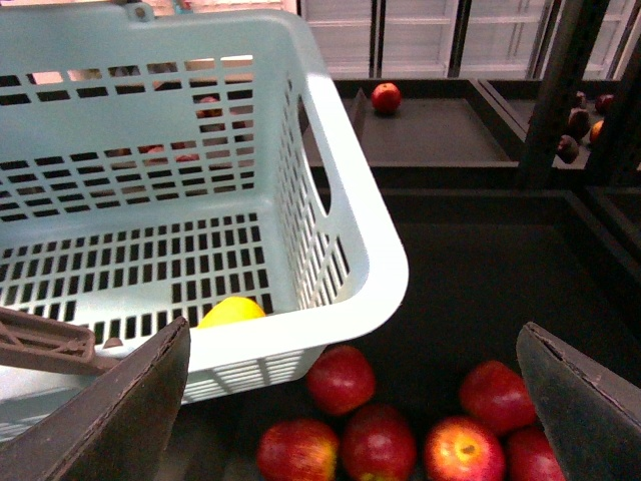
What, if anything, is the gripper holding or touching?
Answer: The gripper appears to be holding the edge of a pale, slotted plastic basket.
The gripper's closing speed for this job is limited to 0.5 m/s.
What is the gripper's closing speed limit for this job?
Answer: 0.5 m/s
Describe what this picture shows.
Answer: A pale slotted basket with a yellow fruit-like object inside is tilted above a dark surface where several round red fruits lie.
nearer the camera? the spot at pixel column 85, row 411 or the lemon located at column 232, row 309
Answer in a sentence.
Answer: The spot at pixel column 85, row 411 is closest.
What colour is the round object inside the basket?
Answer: Yellow
